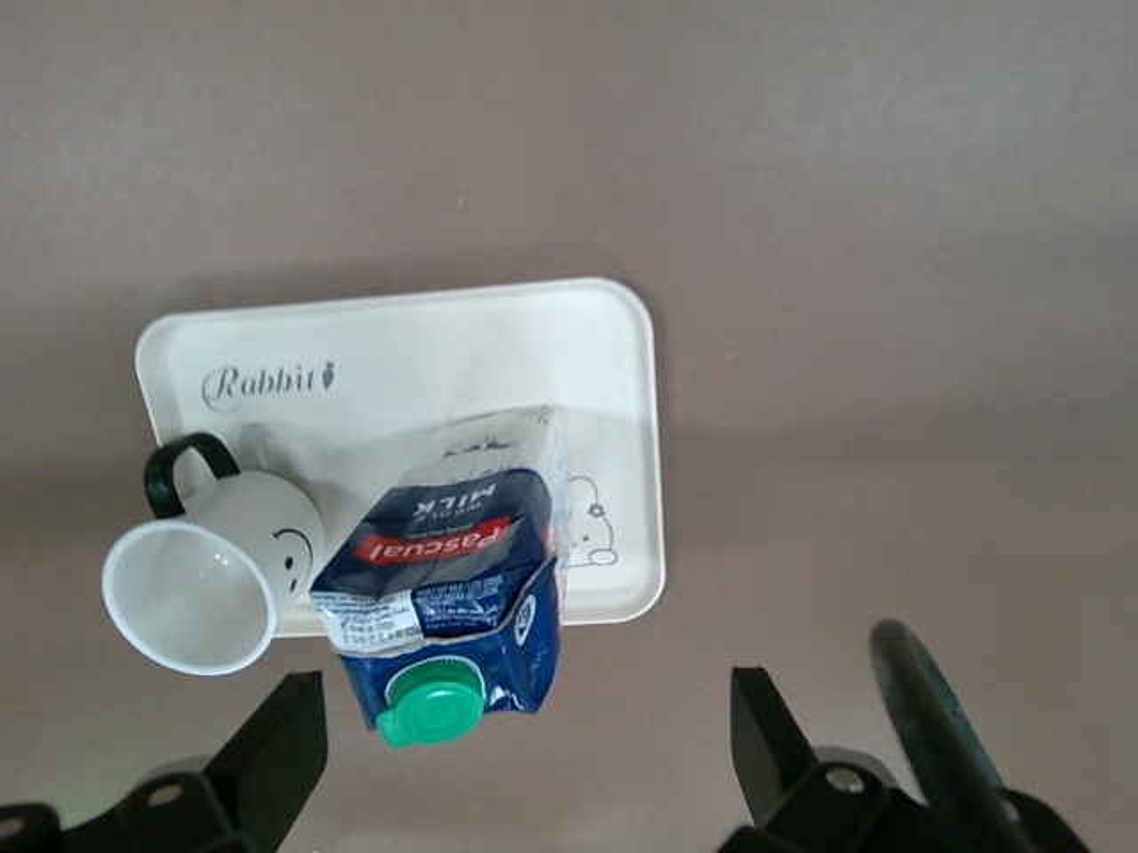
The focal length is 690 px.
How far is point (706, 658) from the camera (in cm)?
46.6
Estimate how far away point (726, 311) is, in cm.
39.0
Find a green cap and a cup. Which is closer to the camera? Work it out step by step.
Green cap: pixel (436, 693), depth ≈ 21.5 cm
Cup: pixel (203, 578), depth ≈ 41.7 cm
Depths: 21.5 < 41.7
Closer to the camera: green cap
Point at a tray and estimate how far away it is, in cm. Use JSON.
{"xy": [326, 395], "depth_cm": 41.5}
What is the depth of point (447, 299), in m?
0.39
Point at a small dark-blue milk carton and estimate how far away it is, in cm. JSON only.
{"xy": [436, 599], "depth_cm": 22.1}
